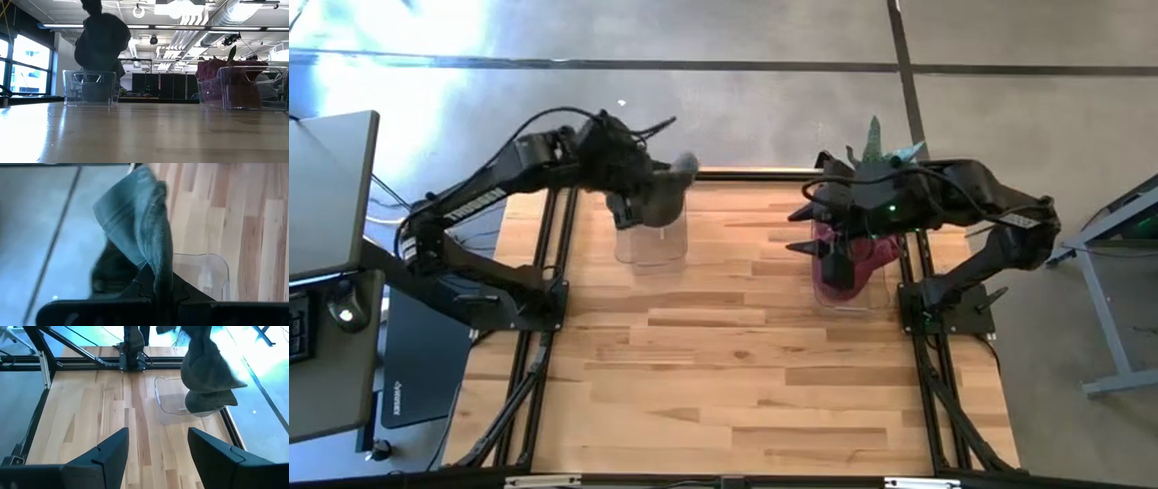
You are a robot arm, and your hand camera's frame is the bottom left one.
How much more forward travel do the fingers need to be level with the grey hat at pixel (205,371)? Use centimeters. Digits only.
28.5

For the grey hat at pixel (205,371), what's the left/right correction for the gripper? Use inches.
right by 5.4

